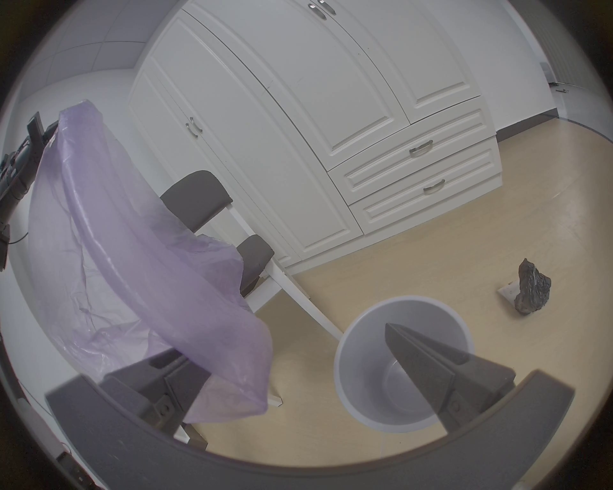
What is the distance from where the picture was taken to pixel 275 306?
95.6 centimetres

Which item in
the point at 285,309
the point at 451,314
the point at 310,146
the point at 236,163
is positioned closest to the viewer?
the point at 451,314

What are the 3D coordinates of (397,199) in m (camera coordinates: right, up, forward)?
(0.411, 0.205, 0.680)

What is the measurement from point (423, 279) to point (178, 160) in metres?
1.357

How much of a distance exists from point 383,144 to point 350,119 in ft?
0.534

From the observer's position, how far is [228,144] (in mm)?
679

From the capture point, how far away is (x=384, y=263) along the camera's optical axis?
2.314 ft

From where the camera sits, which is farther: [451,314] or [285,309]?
[285,309]

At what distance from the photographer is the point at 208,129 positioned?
25.16 inches

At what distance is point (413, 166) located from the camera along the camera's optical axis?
0.574 metres

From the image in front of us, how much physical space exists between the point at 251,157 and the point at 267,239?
46.7 centimetres

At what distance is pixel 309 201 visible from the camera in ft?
2.566

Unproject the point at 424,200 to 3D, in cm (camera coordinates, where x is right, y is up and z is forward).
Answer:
(54.1, 20.7, 64.8)

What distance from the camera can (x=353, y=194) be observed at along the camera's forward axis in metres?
0.713

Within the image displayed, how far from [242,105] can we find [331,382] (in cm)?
111.2

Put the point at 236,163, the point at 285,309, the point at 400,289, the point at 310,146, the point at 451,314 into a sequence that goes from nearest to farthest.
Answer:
the point at 451,314 < the point at 400,289 < the point at 310,146 < the point at 236,163 < the point at 285,309

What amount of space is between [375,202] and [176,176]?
1.168m

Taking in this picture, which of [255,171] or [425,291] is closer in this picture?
[425,291]

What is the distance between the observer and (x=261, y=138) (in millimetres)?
642

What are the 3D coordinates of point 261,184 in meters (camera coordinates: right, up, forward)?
(-0.221, 0.300, 0.775)

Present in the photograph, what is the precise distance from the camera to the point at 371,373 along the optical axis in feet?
1.043

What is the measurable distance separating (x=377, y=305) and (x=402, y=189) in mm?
575
